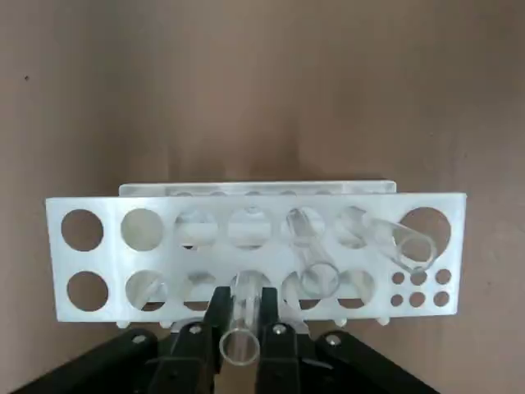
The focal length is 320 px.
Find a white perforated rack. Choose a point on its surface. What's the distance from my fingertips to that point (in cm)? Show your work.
Where the fingertips would meet: at (247, 304), depth ≈ 15.6 cm
White perforated rack: at (113, 260), depth ≈ 16.9 cm
Forward = object depth − fingertip depth = 16.9 − 15.6 = 1.3 cm
Right of the fingertips ≈ -7.2 cm
Down from the fingertips ≈ -1.9 cm
Total distance = √(forward² + right² + down²) = √(1.3² + (-7.2)² + (-1.9)²) = 7.6 cm
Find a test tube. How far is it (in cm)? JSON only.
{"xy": [239, 348], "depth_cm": 12.0}
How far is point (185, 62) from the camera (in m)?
0.247
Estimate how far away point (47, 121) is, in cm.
25.2
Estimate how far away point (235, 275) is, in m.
0.170
